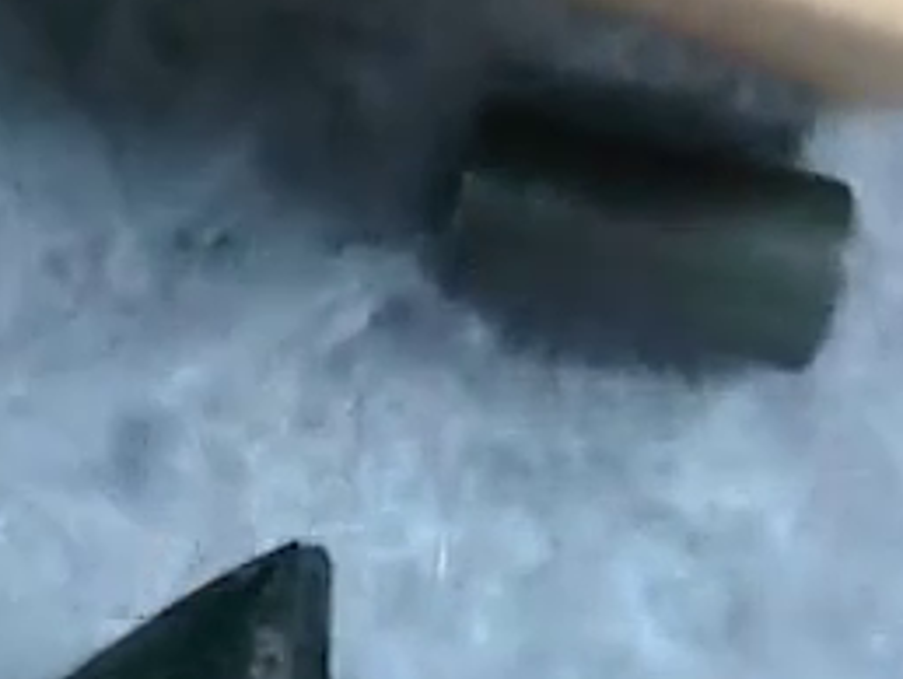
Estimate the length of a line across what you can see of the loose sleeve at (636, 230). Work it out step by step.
True span: about 2.6 cm
Edges: (606, 363), (668, 97)
Span in the image = sqrt((668 - 606)^2 + (363 - 97)^2) = 273 px
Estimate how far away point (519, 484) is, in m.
0.152
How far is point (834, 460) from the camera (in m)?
0.150
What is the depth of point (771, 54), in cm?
13.1
